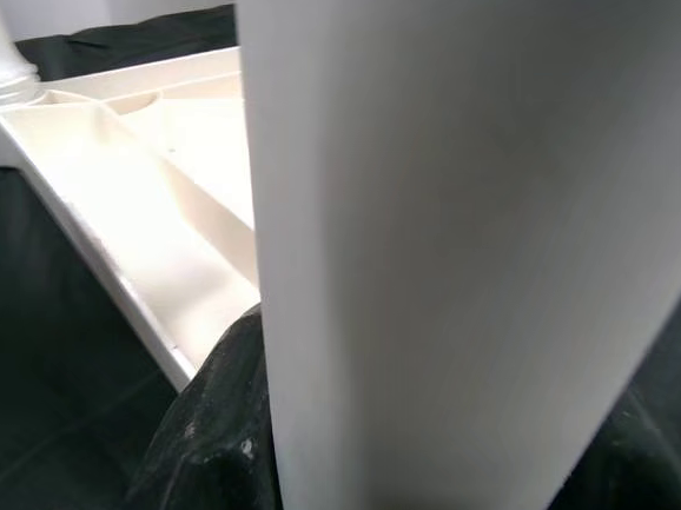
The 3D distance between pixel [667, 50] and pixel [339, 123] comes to 29 millimetres.
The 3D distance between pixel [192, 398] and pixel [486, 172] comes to 46 millimetres.
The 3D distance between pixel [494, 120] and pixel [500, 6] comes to 9 millimetres.
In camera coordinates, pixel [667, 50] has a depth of 40 millimetres.
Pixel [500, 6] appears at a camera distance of 40 millimetres.
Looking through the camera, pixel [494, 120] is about 44 millimetres away.
